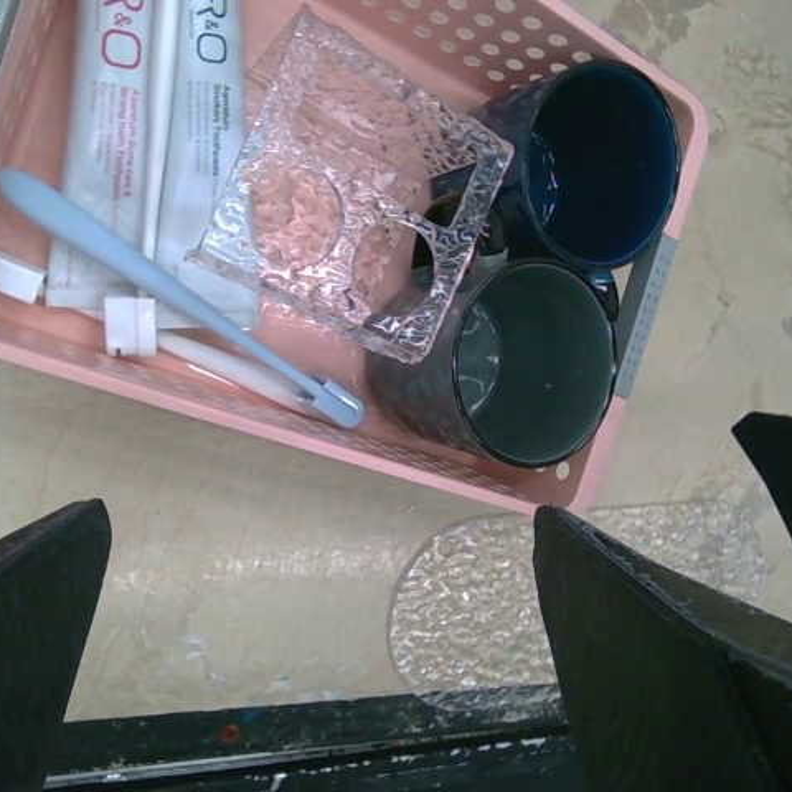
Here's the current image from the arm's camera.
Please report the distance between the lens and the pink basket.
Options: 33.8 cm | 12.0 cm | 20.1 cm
33.8 cm
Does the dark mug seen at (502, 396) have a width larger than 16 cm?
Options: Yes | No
No
